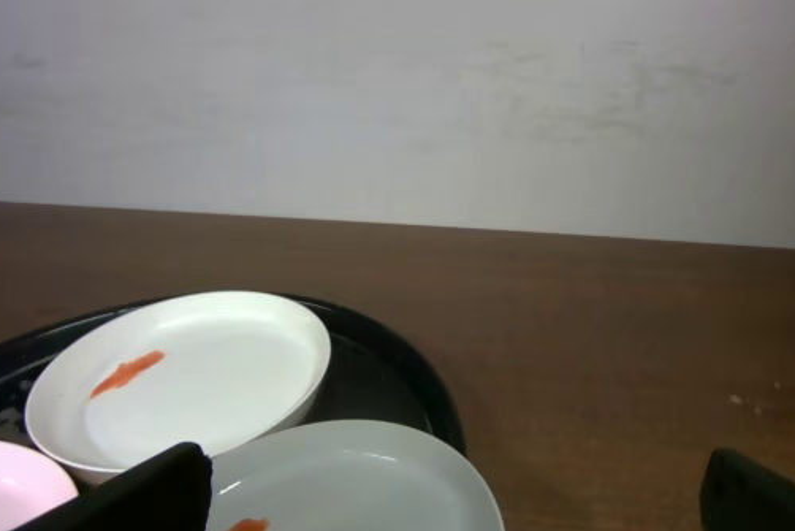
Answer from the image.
1. If the white plate at pixel (230, 347) were nudged away from the picture's centre line, which way would it travel, right or left?
left
2. If you pull the white plate at pixel (230, 347) toward the centre of the photo, on which side of it are you, left or right?
right
